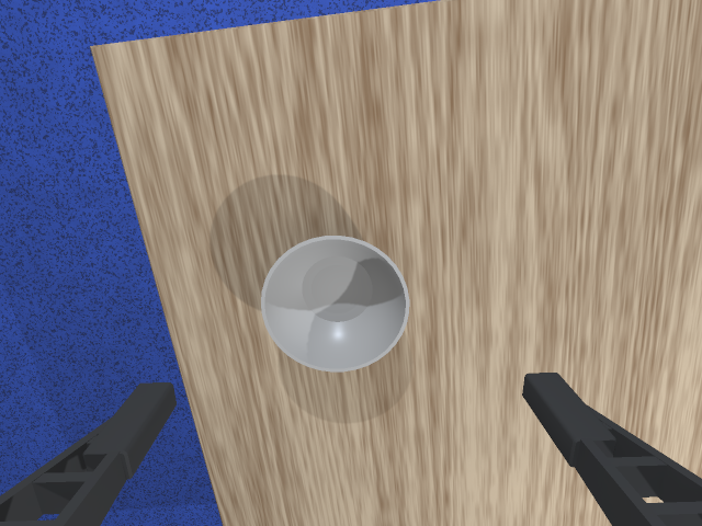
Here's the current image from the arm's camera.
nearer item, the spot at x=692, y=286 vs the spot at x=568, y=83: spot at x=568, y=83
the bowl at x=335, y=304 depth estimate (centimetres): 35.9
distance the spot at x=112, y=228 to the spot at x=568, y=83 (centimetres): 99.8
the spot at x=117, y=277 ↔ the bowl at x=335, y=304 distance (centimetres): 86.8
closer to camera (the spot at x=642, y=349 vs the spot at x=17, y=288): spot at x=642, y=349
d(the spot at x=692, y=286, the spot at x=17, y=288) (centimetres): 132.7
